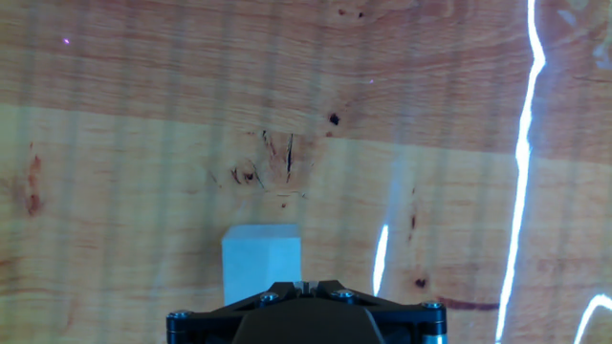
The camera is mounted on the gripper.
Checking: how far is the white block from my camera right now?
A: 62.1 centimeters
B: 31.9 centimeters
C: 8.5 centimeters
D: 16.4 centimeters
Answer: B
